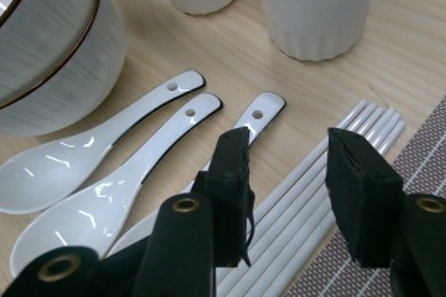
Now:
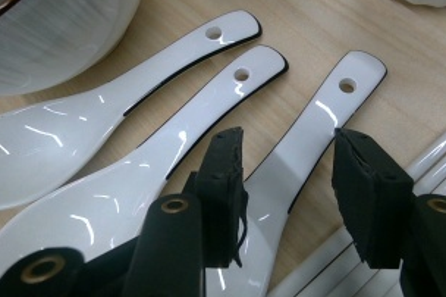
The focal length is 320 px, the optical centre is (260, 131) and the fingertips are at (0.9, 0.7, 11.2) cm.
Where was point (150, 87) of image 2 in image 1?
[130, 125]
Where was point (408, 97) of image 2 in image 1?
[300, 119]
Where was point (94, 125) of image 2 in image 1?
[92, 153]
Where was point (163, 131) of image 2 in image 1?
[139, 152]
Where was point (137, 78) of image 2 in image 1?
[121, 119]
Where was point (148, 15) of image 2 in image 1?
[128, 76]
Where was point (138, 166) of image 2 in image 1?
[122, 177]
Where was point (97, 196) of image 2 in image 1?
[94, 200]
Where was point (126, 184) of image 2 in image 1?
[114, 190]
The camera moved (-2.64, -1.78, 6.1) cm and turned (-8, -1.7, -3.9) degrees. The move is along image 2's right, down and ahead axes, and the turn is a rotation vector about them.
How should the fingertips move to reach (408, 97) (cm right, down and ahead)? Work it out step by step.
Same point in image 1: (300, 119)
Lens distortion: small
Corrected for the turn = (300, 119) rotated by (8, 1.7, 3.9) degrees = (313, 77)
Parallax in x = 313 - 408 = -95 px
Pixels from centre = 313 - 260 = 53 px
Depth = (focal length · move right - pixels from centre · move ahead) / parallax = (320 · (-2.64) - 53 · 6.1) / (-95) = (-844.8 - 323.3) / (-95) = -1168.1 / (-95) = 12.3 cm
Right of the camera = (x - centre x) · depth / focal length = (408 - 260) · 12.3 / 320 = 5.7 cm
Down from the camera = (y - centre y) · depth / focal length = (97 - 131) · 12.3 / 320 = -1.3 cm
From the fingertips = (right, down, depth) - fingertips = (5.7, -1.3, 12.3) - (0.9, 0.7, 11.2) = (4.8, -2.0, 1.1) cm
Between the fingers? no
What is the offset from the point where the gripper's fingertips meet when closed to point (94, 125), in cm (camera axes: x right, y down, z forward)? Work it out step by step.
Same point in image 1: (92, 153)
Lens distortion: small
Corrected for the turn = (92, 153) rotated by (8, 1.7, 3.9) degrees = (104, 97)
Parallax in y = 97 - 125 = -28 px
Pixels from centre = 97 - 131 = -34 px
Depth = (focal length · move down - pixels from centre · move ahead) / parallax = (320 · (-1.78) - (-34) · 6.1) / (-28) = (-569.6 - (-207.4)) / (-28) = -362.2 / (-28) = 12.9 cm
Right of the camera = (x - centre x) · depth / focal length = (94 - 260) · 12.9 / 320 = -6.7 cm
Down from the camera = (y - centre y) · depth / focal length = (125 - 131) · 12.9 / 320 = -0.2 cm
From the fingertips = (right, down, depth) - fingertips = (-6.7, -0.2, 12.9) - (0.9, 0.7, 11.2) = (-7.6, -0.9, 1.7) cm
Between the fingers? no
